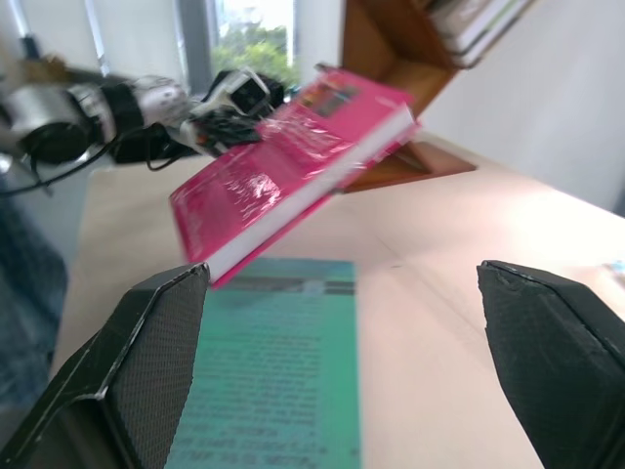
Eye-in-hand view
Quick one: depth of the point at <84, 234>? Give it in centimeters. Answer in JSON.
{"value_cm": 52.3}
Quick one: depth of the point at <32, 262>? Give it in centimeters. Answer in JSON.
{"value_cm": 87.7}
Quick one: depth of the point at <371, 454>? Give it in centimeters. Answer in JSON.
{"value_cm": 26.9}
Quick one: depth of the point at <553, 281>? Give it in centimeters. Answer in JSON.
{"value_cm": 7.6}
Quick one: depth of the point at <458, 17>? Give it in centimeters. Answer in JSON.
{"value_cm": 54.3}
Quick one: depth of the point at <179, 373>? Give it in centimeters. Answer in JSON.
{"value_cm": 8.0}
